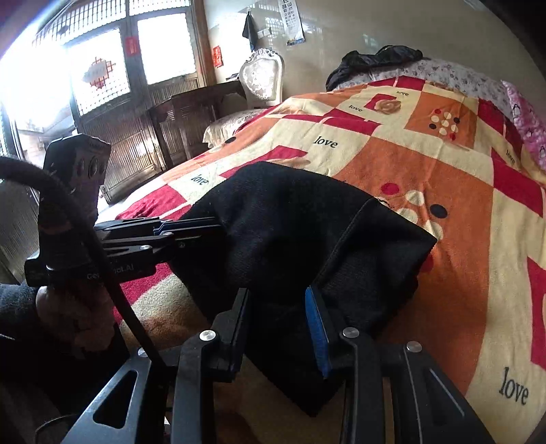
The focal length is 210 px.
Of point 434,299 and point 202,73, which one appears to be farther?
point 202,73

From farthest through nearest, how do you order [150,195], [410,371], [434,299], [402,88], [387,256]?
[402,88], [150,195], [434,299], [387,256], [410,371]

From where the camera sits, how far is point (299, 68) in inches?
48.87

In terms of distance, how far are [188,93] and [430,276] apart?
178.2cm

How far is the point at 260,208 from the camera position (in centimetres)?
15.8

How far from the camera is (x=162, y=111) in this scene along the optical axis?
1386 millimetres

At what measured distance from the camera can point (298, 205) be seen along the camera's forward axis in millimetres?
146

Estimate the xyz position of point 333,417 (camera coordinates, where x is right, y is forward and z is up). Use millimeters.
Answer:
(36, 91, -106)

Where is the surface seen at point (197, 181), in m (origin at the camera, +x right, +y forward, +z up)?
(-0.144, 0.362, 0.112)

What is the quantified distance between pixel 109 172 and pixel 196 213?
243.6 centimetres

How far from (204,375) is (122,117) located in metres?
2.561

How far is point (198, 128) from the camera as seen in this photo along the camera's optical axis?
2.193 m

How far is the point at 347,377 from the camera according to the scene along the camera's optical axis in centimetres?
6.2

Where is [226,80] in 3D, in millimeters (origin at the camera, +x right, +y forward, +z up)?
(-460, 1548, 1549)

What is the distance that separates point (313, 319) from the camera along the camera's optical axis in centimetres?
9.2

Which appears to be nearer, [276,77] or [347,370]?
[347,370]

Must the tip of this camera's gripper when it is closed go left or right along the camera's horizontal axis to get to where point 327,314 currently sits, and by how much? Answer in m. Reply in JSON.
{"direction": "right", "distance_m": 0.023}

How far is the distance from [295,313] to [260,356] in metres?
0.035

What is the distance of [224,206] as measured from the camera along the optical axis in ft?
0.591

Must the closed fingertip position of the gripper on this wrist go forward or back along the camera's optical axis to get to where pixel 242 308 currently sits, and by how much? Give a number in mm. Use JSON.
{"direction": "back", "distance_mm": 32}

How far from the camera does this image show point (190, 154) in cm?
153.3

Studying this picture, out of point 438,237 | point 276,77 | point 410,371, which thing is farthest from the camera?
point 276,77

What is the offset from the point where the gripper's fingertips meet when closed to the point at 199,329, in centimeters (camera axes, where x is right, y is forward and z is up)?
(-6.1, 2.1, -3.3)

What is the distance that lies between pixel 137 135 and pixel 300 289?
255.7 cm

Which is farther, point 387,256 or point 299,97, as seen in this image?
point 299,97

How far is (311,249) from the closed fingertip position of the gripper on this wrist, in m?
0.039

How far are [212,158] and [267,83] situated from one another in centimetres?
137.2
